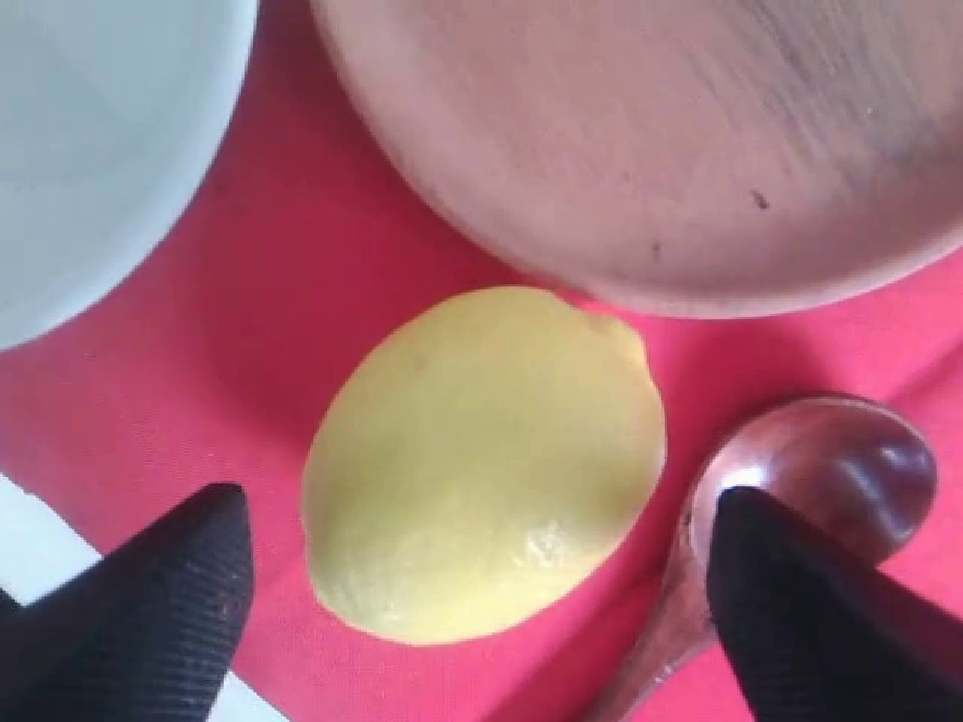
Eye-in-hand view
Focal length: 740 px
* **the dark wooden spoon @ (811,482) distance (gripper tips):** 2.7 in
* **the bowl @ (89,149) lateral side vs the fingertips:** left
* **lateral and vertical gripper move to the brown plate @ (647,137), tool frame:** right by 1.2 in, then up by 2.3 in
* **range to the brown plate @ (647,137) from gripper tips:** 3.2 in
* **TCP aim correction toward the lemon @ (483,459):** left by 0.0 in, then up by 0.6 in
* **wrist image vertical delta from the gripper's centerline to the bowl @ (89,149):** up by 2.2 in
